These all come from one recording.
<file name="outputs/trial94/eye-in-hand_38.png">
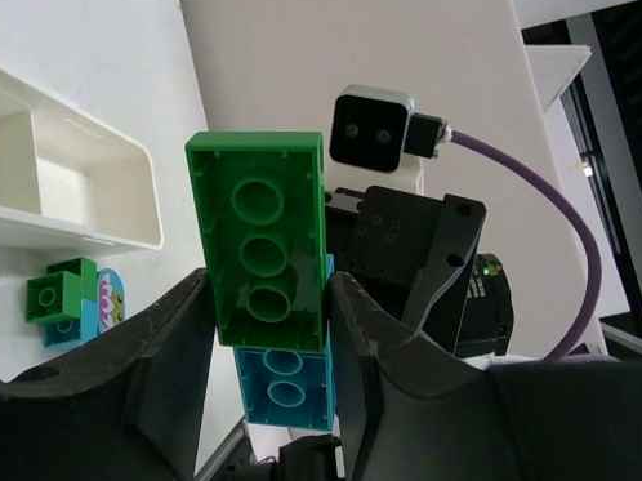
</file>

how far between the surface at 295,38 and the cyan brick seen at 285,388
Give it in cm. 81.9 cm
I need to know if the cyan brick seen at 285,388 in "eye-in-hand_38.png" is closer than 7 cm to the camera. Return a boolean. false
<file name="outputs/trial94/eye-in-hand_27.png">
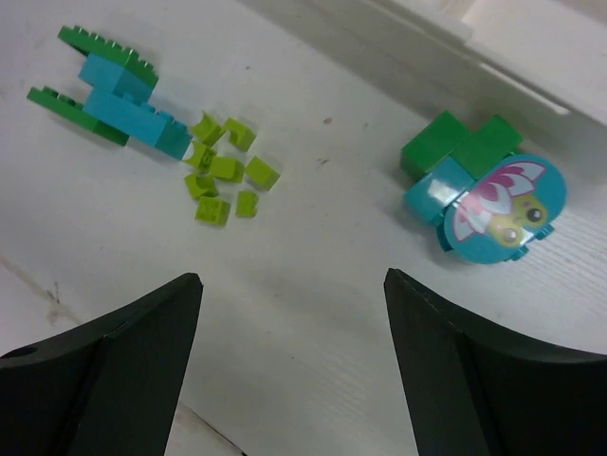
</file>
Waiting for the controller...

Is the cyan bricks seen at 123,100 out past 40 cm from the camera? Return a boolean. false
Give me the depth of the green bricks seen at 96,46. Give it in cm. 24.8 cm
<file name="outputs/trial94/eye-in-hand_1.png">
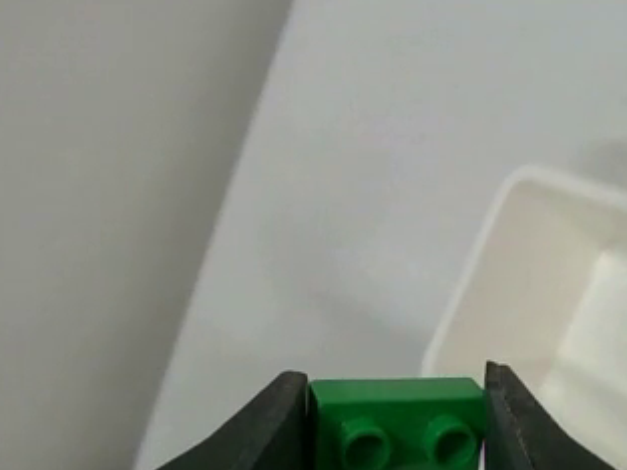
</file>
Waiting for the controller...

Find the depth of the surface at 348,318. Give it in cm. 47.2 cm
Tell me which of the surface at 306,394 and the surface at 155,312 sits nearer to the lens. the surface at 306,394
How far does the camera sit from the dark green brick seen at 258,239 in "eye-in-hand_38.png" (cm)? 13.5 cm
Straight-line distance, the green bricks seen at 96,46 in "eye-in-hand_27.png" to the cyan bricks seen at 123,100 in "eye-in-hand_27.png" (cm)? 4.8 cm
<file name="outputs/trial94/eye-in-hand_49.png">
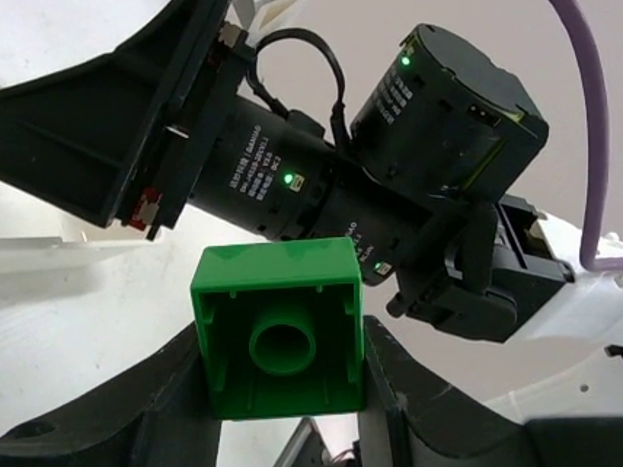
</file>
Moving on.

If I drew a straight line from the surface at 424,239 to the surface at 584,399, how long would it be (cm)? 26.0 cm
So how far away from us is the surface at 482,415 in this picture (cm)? 7.9 cm
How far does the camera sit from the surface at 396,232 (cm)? 26.3 cm
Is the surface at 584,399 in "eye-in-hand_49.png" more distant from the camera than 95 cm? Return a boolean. false
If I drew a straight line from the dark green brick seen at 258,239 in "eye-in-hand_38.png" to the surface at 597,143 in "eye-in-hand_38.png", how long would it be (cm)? 427.4 cm
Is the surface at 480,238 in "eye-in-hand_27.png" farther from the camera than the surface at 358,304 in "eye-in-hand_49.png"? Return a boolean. true
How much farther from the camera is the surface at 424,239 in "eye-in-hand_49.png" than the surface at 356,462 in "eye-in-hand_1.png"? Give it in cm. 13.3 cm
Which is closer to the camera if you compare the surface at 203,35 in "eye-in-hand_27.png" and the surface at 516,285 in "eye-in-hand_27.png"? the surface at 516,285 in "eye-in-hand_27.png"
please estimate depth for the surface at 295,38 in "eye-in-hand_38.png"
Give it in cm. 87.8 cm
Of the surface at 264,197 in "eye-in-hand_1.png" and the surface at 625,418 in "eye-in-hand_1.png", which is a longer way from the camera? the surface at 264,197 in "eye-in-hand_1.png"
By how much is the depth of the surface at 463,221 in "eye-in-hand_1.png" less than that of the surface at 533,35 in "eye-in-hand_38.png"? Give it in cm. 348.8 cm
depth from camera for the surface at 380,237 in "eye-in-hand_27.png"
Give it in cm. 22.6 cm
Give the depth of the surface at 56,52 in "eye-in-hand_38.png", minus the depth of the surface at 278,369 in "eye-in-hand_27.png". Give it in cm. 21.5 cm
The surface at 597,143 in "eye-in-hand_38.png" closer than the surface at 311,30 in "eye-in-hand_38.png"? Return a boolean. false
